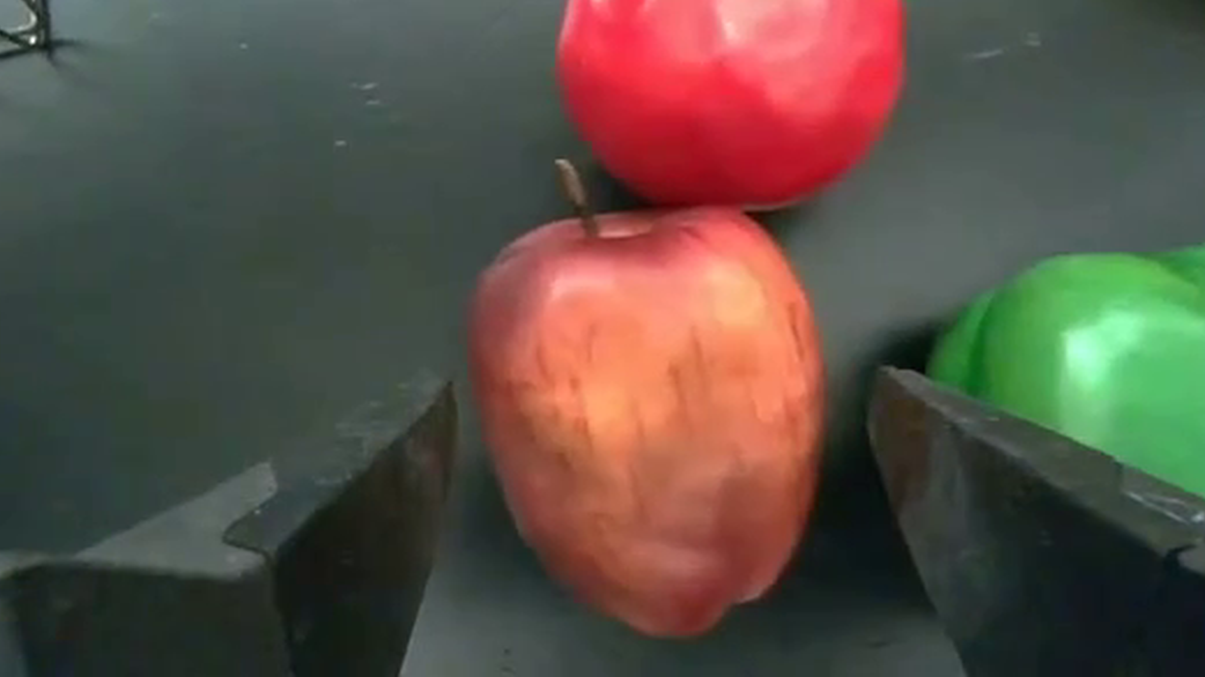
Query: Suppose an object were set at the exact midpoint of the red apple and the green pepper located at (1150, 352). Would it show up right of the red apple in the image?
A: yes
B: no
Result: A
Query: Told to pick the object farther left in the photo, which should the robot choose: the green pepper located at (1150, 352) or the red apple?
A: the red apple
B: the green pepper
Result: A
